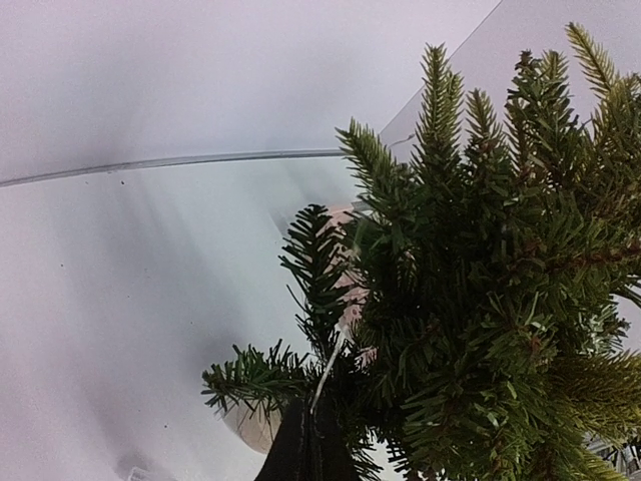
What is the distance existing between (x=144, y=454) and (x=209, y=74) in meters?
0.431

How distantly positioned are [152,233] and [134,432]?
0.226m

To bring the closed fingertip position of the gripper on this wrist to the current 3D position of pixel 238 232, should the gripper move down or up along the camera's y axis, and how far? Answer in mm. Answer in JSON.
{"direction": "up", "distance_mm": 55}

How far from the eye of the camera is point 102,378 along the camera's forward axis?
0.834 feet

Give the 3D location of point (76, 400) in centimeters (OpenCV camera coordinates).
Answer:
(-20.7, 14.6, 22.7)

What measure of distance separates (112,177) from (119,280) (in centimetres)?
14.7

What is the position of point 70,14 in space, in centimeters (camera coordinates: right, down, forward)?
(-22.4, -20.4, 21.5)

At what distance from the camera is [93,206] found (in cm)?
34.8

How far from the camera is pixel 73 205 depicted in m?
0.331

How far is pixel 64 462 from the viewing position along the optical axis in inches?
7.41

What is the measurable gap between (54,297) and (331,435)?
324mm

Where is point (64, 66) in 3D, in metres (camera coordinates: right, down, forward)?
(-0.252, -0.172, 0.255)

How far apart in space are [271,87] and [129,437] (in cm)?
48.4

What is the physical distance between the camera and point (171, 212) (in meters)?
0.411

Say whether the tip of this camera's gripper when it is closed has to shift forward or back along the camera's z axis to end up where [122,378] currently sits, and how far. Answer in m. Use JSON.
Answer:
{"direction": "forward", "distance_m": 0.173}

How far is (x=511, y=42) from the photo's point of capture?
0.579 m

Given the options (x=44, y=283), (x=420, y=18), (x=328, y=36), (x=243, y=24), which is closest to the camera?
(x=44, y=283)

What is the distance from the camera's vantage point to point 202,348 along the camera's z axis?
0.333m

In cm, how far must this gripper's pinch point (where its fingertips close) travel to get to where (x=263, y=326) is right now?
30.9

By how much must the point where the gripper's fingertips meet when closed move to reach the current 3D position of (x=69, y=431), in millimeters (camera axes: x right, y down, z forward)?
(-207, 116, 115)

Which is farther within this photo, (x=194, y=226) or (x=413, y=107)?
(x=413, y=107)

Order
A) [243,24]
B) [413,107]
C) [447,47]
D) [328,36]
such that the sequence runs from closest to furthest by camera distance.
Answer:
[243,24] < [328,36] < [447,47] < [413,107]

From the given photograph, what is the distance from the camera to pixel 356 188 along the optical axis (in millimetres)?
704

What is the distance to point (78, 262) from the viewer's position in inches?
11.88

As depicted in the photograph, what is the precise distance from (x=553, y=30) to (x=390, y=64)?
0.388 m

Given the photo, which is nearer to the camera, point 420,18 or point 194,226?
point 194,226
